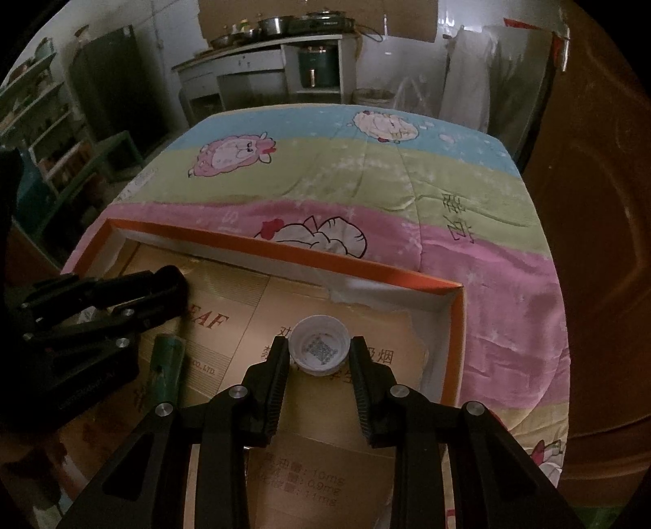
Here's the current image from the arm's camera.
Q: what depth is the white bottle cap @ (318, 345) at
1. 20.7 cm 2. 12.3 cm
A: 2.
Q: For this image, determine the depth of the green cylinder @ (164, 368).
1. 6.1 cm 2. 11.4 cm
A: 2.
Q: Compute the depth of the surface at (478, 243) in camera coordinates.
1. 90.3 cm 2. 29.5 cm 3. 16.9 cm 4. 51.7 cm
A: 3.
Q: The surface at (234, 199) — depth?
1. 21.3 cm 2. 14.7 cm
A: 1.
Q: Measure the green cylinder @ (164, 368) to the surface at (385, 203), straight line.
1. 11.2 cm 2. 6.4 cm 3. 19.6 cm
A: 3.
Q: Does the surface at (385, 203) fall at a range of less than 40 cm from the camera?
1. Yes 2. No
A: 1.
